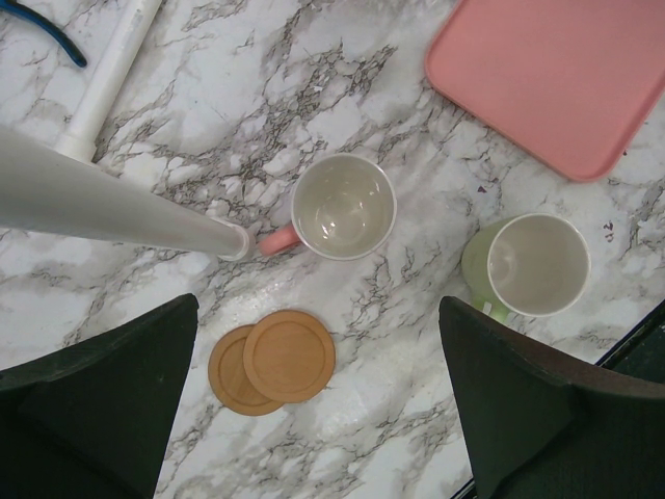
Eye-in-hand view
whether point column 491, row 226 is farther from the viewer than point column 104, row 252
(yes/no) No.
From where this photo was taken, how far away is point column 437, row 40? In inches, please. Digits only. 16.3
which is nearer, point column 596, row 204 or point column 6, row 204 point column 6, row 204
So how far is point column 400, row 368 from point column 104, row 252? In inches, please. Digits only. 12.7
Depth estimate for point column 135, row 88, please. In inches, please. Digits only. 16.3
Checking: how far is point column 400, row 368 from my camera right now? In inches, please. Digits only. 16.2
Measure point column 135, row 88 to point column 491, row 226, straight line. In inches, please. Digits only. 14.8
